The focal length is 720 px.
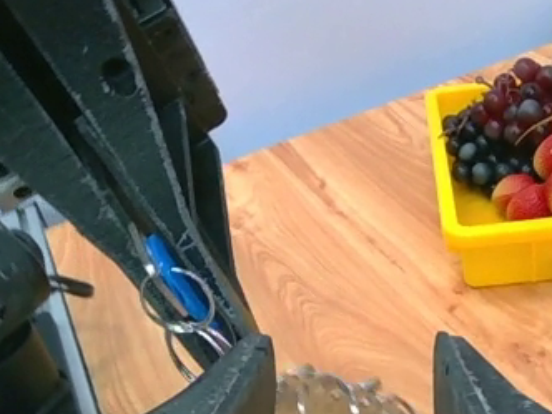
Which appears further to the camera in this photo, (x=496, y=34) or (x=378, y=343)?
(x=496, y=34)

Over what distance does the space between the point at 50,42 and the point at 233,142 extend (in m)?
0.659

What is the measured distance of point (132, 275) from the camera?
186 millimetres

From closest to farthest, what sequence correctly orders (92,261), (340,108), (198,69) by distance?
(198,69) → (92,261) → (340,108)

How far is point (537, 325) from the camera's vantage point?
1.584ft

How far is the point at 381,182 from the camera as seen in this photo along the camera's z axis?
0.685 metres

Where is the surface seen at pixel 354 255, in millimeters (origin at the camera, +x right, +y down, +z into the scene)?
(68, 41, 595)

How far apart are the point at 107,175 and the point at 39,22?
3.8cm

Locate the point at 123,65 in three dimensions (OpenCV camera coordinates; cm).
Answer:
(-3.5, -3.3, 17.7)

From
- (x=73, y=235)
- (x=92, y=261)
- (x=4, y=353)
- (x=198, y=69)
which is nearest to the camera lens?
(x=198, y=69)

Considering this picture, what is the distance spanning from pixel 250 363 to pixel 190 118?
0.113 metres

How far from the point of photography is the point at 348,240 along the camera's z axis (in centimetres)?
61.5

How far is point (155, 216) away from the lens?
7.27 inches

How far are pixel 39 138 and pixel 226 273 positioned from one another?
6.1cm

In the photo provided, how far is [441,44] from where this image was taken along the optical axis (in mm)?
872

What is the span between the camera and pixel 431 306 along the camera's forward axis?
522 mm

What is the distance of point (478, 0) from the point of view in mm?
866

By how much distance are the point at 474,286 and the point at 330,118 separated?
1.245 ft

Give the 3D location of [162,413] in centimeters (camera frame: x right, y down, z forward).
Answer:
(-1.6, 2.9, 10.1)

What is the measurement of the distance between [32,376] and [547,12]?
2.503ft

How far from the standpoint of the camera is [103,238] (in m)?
0.184

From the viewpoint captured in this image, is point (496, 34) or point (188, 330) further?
point (496, 34)

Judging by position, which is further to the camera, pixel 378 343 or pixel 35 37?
pixel 378 343
